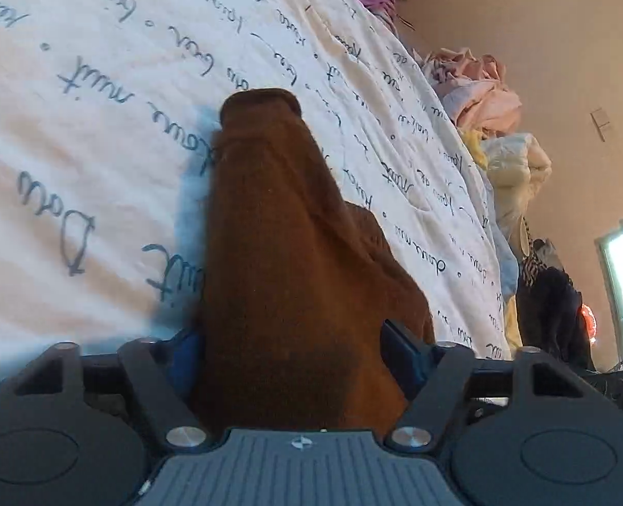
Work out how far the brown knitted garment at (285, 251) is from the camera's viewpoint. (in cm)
14.3cm
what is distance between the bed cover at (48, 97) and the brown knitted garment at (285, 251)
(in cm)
11.5cm
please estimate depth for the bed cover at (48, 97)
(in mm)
117mm
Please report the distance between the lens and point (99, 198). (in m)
0.127m
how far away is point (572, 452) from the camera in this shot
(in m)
0.051m
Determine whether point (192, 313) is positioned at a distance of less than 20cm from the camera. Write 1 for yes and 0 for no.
1
